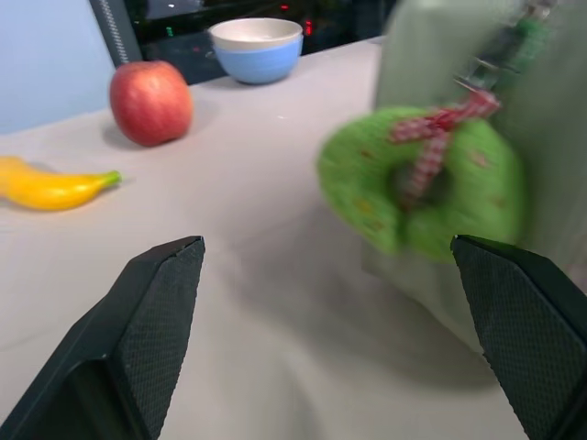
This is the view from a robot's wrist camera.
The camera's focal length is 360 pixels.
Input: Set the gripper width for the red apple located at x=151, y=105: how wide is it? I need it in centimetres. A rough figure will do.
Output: Around 8 cm, I'd say.
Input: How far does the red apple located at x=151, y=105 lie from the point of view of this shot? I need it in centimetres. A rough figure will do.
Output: Looks like 38 cm.
